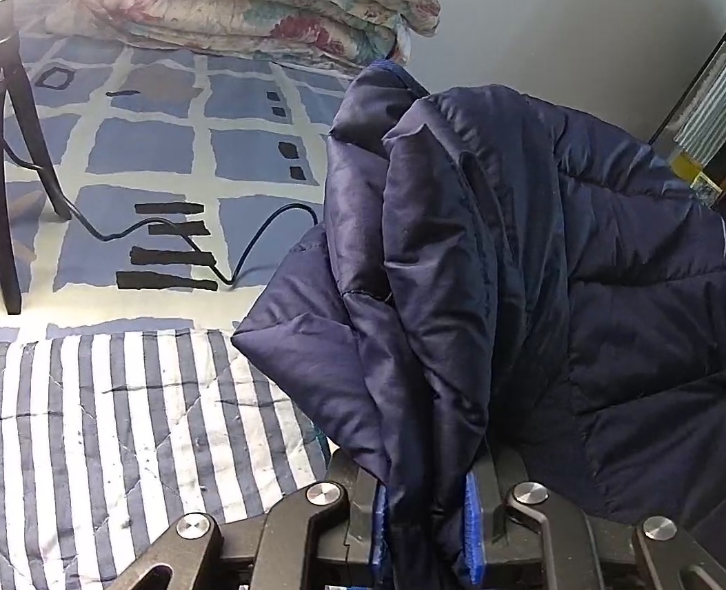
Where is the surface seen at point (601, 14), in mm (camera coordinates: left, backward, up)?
(-841, -1135, 1064)

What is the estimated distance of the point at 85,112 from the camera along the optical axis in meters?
0.401

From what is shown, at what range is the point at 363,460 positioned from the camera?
80 mm

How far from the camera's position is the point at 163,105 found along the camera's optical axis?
0.466 metres

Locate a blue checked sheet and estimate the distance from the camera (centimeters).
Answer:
[146, 145], 40.3 centimeters

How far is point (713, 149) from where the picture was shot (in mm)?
1434

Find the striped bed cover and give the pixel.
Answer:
(43, 455)

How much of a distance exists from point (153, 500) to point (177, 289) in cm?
16.1

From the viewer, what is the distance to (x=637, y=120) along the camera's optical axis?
1598 millimetres

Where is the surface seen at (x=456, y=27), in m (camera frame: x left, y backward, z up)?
(-0.270, -1.138, 0.861)

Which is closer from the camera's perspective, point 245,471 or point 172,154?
point 245,471

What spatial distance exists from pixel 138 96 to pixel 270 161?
228 millimetres

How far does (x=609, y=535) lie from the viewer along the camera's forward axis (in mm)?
57

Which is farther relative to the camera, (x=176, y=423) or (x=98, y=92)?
(x=98, y=92)

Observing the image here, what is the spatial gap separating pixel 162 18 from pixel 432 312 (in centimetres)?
70.3

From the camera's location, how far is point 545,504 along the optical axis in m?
0.065

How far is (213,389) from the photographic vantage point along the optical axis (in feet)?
0.803

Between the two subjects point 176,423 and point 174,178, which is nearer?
point 176,423

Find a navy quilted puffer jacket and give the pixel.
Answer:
[560,283]

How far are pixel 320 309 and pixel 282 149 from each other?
1.424 ft
